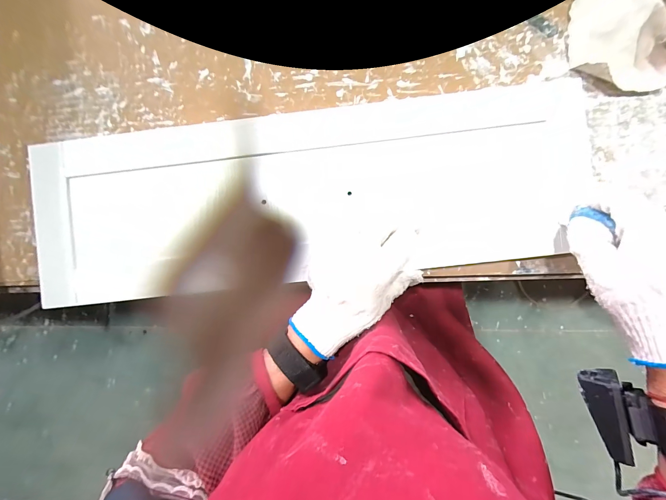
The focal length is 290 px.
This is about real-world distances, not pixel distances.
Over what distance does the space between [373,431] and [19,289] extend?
450 mm

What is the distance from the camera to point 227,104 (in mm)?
323

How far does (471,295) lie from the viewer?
41.87 inches

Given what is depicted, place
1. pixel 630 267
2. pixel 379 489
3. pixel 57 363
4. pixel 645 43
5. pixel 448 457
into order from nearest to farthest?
pixel 379 489 → pixel 448 457 → pixel 630 267 → pixel 645 43 → pixel 57 363

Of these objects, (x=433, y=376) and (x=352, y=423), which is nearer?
(x=352, y=423)

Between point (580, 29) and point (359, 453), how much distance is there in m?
0.447

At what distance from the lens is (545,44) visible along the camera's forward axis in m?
0.309

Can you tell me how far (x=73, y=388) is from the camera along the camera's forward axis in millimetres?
1118

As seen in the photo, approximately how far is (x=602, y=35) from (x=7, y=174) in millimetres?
664

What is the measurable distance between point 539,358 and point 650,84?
41.52 inches

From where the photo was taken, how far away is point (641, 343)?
0.216 meters

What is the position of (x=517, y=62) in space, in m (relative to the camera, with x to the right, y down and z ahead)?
(0.200, -0.203, 0.310)

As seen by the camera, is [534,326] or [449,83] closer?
[449,83]

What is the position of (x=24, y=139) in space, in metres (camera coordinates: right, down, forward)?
(-0.345, -0.124, 0.321)

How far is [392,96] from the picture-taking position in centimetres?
31.5

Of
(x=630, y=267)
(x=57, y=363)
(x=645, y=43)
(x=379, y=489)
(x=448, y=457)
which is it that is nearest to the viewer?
(x=379, y=489)

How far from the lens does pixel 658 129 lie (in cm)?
30.4

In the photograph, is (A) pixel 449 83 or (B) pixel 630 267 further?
(A) pixel 449 83

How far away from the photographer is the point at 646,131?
0.999 ft

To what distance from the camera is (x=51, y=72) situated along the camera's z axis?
0.327 metres

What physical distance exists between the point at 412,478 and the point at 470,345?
10.52 inches

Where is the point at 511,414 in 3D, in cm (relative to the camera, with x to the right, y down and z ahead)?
(19.3, 17.7, 30.9)

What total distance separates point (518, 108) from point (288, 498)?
14.92 inches
